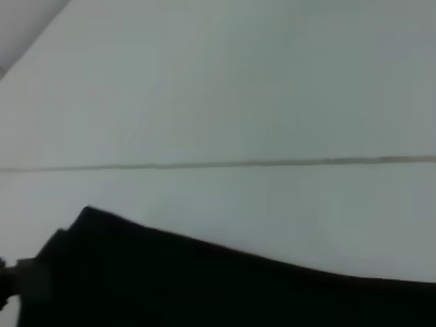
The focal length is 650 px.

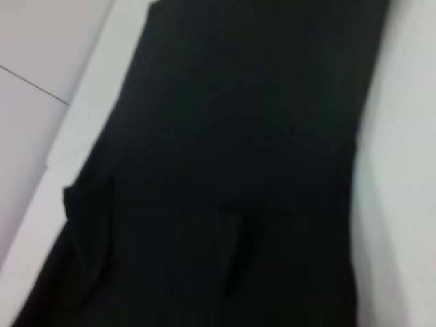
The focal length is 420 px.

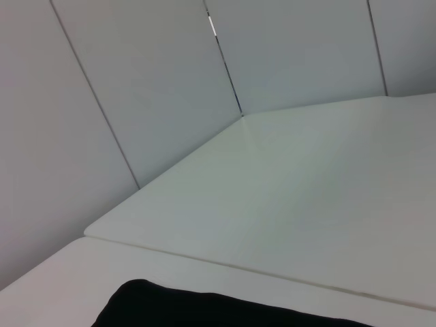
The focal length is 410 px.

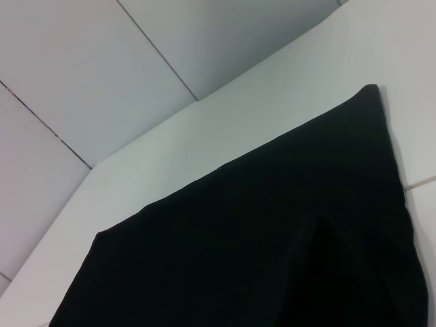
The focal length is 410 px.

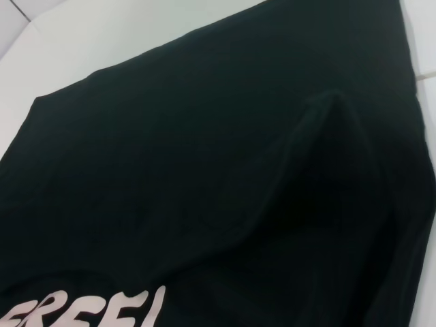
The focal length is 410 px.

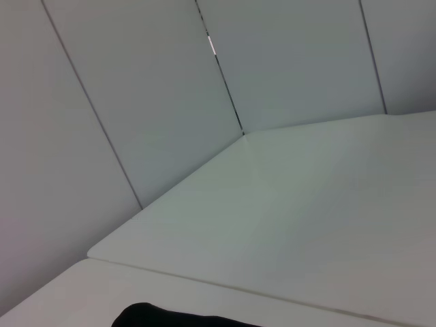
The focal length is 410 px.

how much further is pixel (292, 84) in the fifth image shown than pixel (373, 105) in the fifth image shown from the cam Approximately 6.2 cm.
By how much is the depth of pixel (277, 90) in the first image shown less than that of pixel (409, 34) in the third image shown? 31.2 cm.
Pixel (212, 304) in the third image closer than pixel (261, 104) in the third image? Yes.
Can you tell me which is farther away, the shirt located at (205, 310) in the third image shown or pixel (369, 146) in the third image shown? Pixel (369, 146) in the third image shown.
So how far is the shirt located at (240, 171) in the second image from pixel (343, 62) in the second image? Approximately 12.7 cm.
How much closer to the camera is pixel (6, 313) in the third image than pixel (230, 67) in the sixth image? 45.4 cm.
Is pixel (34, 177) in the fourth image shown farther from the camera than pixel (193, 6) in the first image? Yes.
